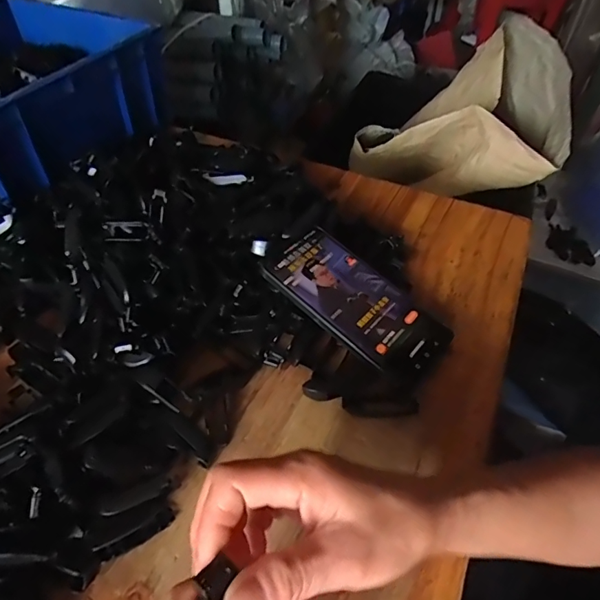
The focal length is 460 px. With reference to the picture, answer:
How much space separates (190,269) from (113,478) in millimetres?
174

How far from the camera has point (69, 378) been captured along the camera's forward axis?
0.337 metres

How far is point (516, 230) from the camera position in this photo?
0.508 metres

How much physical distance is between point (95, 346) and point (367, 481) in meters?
0.232

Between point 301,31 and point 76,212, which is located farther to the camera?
point 301,31

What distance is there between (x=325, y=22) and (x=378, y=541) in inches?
51.87

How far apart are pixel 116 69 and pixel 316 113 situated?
0.926 meters

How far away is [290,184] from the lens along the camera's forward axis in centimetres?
48.7

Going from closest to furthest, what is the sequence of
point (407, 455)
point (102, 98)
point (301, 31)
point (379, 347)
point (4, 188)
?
point (407, 455), point (379, 347), point (4, 188), point (102, 98), point (301, 31)

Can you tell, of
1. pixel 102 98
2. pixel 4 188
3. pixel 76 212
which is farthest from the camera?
pixel 102 98

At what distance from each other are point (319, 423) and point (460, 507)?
133mm

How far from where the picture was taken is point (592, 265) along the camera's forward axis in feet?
2.659

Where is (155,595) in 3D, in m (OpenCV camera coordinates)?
(-0.085, 0.175, 0.271)

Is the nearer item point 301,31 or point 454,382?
point 454,382

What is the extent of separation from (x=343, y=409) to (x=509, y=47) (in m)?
0.710

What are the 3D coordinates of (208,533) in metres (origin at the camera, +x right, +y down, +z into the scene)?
(-0.040, 0.103, 0.201)

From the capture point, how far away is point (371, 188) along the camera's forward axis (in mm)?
547

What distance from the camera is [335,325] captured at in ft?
1.218

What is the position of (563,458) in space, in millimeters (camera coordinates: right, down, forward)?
(168, 101, 291)

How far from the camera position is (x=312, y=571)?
0.195 m

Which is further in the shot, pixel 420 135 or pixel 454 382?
pixel 420 135

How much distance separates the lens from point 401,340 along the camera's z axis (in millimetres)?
376

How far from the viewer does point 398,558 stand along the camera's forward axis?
8.17 inches
